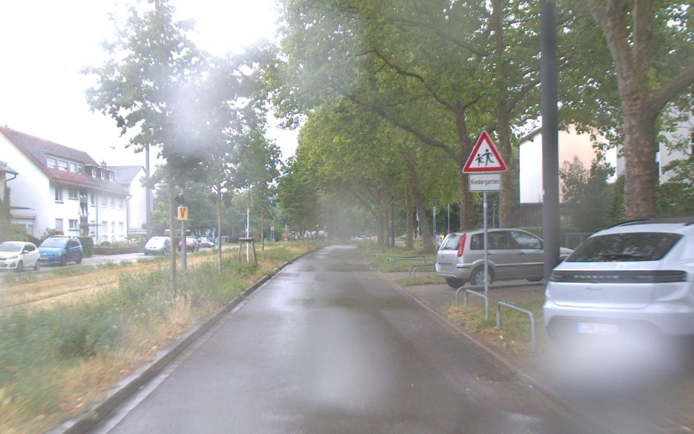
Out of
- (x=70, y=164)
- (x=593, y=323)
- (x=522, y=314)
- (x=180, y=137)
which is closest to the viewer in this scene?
(x=593, y=323)

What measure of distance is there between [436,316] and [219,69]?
6.24 meters

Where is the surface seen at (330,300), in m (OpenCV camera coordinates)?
(-0.40, 1.89, 17.71)

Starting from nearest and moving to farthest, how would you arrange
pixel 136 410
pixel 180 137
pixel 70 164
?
pixel 136 410 < pixel 180 137 < pixel 70 164

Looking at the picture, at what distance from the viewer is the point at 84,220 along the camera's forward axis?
73274mm

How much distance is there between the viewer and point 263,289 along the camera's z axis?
2107cm

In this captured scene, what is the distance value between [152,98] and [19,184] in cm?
5598

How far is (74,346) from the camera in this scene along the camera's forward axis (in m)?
8.60

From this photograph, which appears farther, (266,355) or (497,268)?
(497,268)

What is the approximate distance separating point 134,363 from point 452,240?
293 inches

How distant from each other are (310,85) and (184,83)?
38.9 ft

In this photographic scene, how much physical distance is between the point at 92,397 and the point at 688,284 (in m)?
5.92

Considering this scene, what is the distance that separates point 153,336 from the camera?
9640mm

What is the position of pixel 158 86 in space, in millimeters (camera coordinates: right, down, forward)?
(-3715, -2458, 14787)

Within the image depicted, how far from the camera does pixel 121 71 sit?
1562cm

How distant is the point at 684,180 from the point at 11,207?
46014 mm

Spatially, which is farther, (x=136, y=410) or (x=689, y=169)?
(x=689, y=169)

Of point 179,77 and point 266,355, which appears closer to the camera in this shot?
point 266,355

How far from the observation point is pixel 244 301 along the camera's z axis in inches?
693

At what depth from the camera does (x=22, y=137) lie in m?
69.0

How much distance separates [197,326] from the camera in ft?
38.4

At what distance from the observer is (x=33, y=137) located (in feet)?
238

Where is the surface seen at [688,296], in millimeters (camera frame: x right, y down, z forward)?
(3501, 775, 7726)
